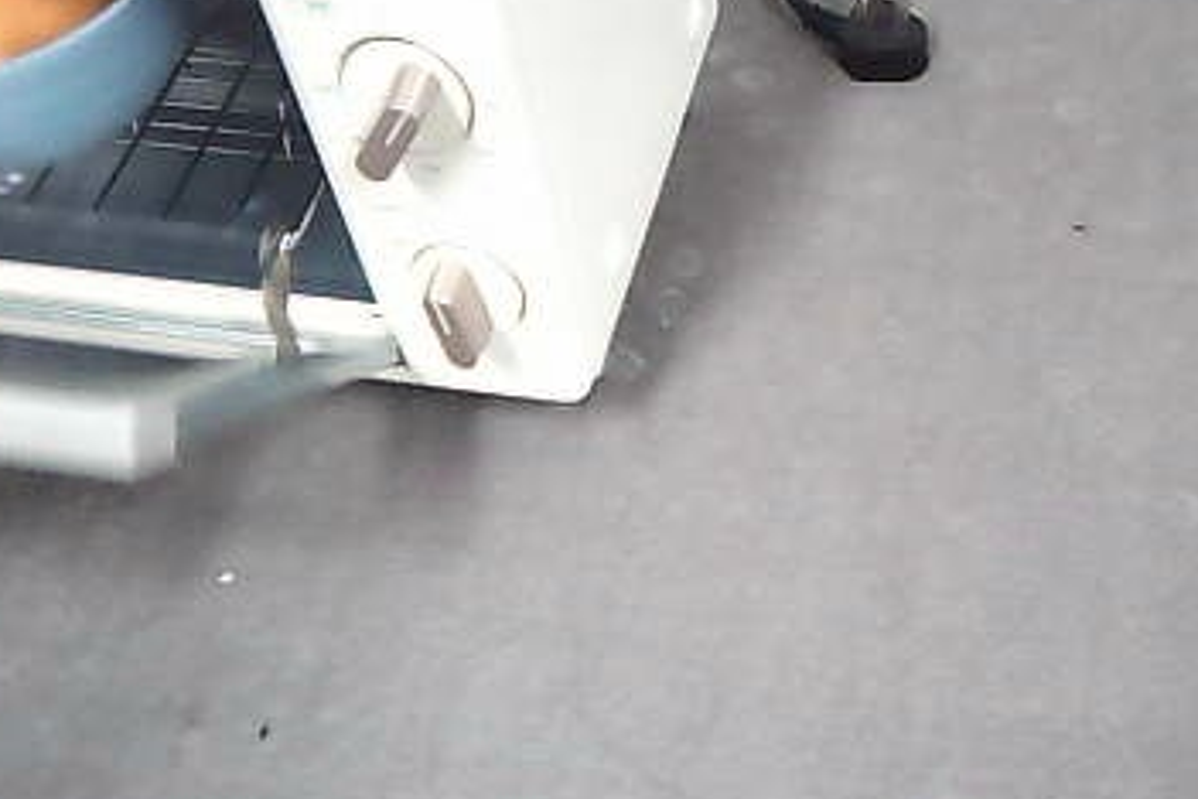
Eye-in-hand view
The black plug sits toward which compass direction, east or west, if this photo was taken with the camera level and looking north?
East.

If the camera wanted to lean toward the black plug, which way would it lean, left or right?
Right.

